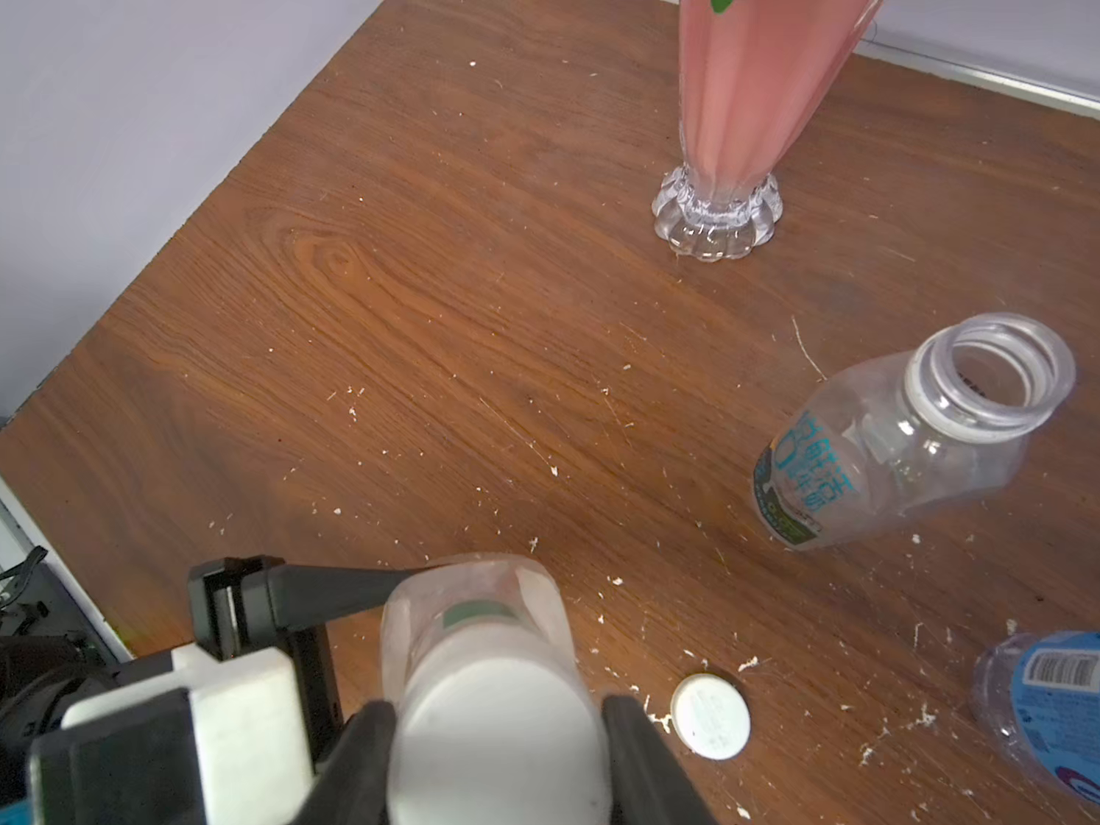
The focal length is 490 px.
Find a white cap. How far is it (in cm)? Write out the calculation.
Position in the image: (706, 706)
Edge pixels: (684, 743), (736, 691)
Apparent size = √((736 − 684)² + (743 − 691)²) = 74 px
True size ≈ 4.1 cm
Distance from the camera = focal length × true size ÷ apparent size = 490 × 4.1 ÷ 74 = 27.1 cm
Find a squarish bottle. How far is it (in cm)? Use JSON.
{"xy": [907, 436], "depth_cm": 19.1}
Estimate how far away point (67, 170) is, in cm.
43.4
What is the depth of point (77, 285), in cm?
48.3
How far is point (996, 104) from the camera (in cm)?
38.3
